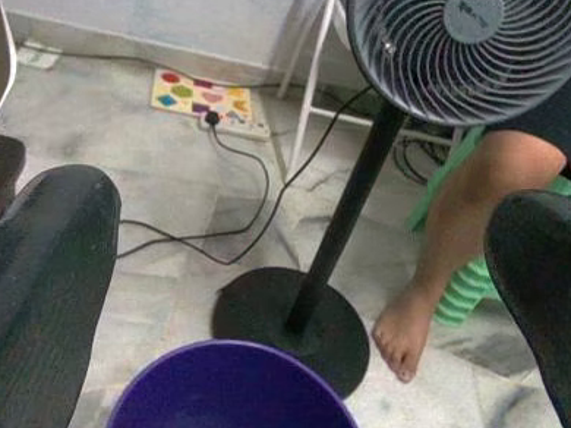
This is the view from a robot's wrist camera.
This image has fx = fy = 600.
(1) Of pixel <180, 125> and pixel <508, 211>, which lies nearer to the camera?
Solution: Pixel <508, 211>.
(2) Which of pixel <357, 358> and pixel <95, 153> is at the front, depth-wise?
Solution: Pixel <357, 358>.
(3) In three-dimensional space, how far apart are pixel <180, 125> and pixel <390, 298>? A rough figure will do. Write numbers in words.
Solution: Sixty-four centimetres.
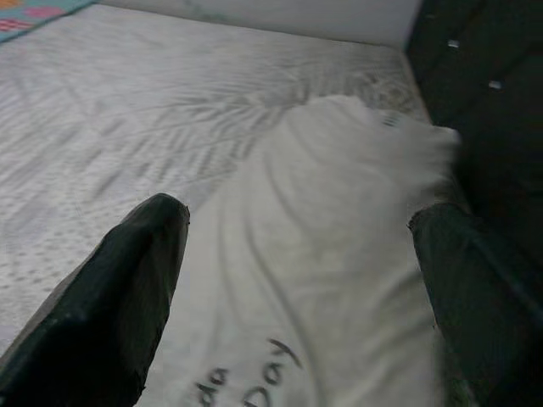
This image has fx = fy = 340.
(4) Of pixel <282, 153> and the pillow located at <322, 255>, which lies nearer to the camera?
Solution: The pillow located at <322, 255>.
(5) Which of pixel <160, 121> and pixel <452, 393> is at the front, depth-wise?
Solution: Pixel <452, 393>.
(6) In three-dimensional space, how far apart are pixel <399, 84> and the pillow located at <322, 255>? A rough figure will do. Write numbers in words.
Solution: Eighty-eight centimetres.
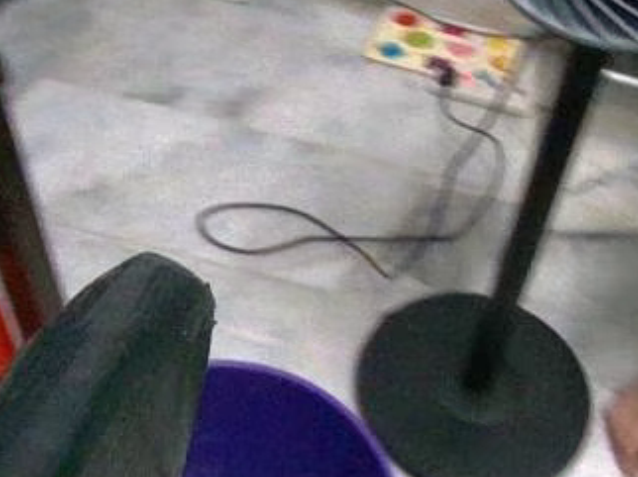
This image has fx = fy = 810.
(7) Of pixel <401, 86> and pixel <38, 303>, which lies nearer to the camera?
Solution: Pixel <38, 303>.
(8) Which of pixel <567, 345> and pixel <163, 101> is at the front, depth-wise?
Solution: Pixel <567, 345>.
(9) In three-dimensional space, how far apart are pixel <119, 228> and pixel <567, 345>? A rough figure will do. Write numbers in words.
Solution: Sixty-two centimetres.
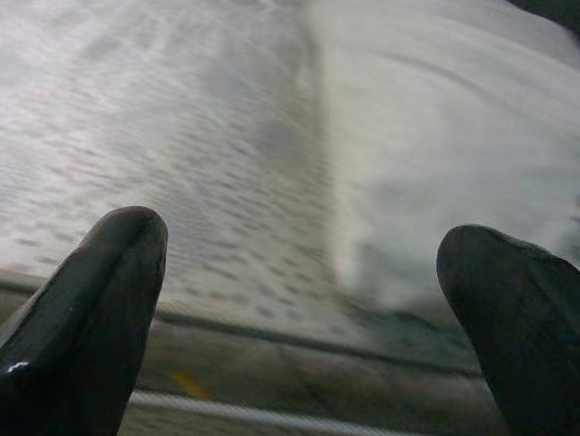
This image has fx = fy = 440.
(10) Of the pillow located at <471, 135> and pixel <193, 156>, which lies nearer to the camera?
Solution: The pillow located at <471, 135>.
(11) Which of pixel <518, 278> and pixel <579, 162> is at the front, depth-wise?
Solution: Pixel <518, 278>.
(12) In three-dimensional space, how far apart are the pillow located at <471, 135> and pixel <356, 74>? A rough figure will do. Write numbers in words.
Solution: Thirteen centimetres.
